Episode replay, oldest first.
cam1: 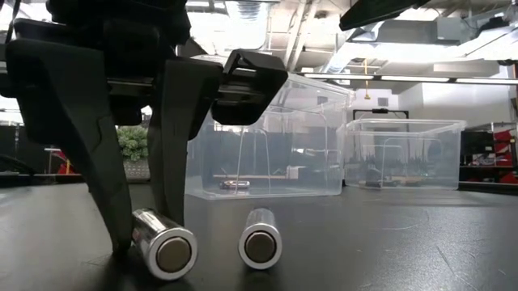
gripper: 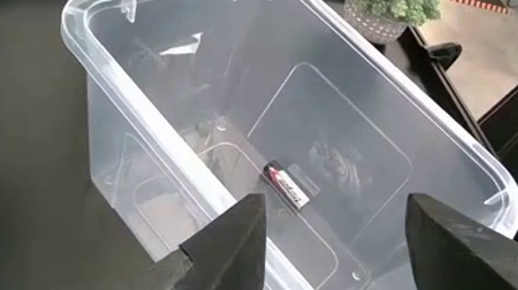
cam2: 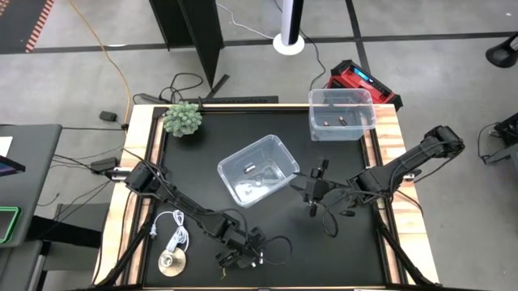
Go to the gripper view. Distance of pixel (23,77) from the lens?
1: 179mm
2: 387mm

2: 387mm

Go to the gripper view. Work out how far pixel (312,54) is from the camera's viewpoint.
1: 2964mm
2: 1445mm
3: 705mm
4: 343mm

4: 343mm

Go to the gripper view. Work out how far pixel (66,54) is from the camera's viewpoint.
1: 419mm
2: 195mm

1: 419mm

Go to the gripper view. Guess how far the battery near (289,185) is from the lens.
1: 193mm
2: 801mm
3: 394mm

3: 394mm

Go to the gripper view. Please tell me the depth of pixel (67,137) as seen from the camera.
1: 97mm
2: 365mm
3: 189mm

2: 365mm

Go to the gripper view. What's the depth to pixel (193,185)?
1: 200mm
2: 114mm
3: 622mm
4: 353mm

1: 200mm

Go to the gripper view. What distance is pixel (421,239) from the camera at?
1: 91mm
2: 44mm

1: 91mm

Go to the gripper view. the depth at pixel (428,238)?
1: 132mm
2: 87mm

2: 87mm

